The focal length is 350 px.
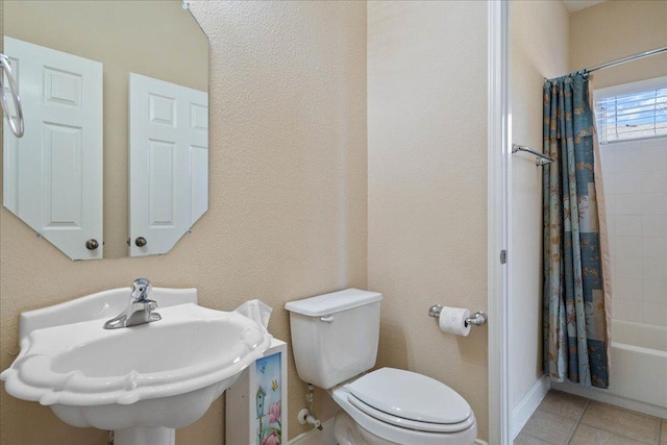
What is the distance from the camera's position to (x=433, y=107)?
1.72m

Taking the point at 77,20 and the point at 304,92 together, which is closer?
the point at 77,20

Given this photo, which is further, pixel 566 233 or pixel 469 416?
pixel 566 233

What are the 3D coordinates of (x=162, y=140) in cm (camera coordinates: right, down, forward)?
(-58, -28, 118)

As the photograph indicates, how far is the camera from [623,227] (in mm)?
2545

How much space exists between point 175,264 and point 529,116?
6.88ft

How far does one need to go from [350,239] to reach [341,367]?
25.4 inches

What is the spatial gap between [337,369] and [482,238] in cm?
86

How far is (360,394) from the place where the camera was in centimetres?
134

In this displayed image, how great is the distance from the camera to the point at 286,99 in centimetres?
155

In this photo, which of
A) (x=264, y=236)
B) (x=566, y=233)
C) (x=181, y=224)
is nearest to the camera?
(x=181, y=224)

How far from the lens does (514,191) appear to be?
188 cm

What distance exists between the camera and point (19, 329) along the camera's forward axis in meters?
0.90

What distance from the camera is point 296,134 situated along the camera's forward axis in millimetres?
1590

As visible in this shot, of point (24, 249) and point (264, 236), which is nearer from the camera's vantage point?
point (24, 249)

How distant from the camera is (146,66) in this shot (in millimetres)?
1146

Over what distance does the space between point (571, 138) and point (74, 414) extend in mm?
2651

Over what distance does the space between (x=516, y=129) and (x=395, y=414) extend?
1585mm

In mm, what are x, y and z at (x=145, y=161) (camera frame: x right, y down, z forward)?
(-610, -199, 1136)

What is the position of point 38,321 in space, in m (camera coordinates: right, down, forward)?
(-0.77, 0.26, 0.91)

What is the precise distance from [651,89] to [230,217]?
293 cm

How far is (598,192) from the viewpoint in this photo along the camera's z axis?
213cm

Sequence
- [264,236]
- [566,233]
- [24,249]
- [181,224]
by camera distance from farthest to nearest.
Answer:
[566,233], [264,236], [181,224], [24,249]
